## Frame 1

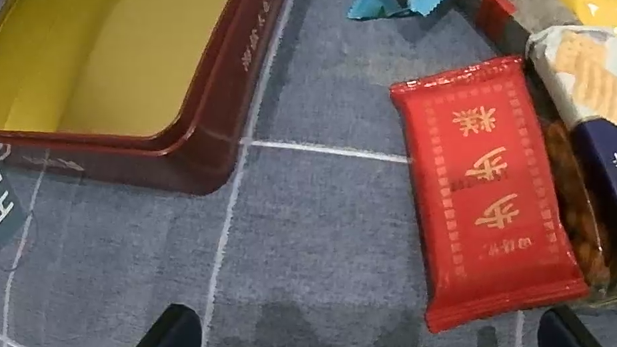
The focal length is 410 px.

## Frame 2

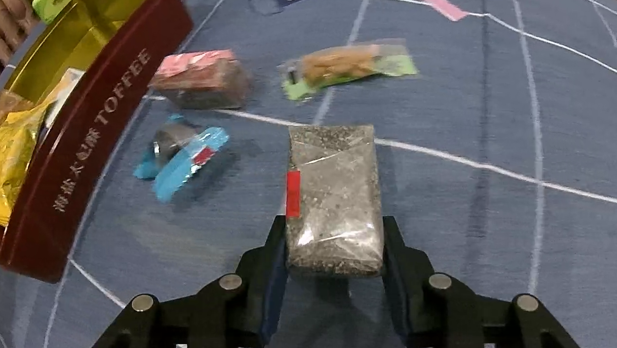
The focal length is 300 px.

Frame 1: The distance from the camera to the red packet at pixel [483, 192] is 15 cm.
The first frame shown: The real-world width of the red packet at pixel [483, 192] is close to 5 cm.
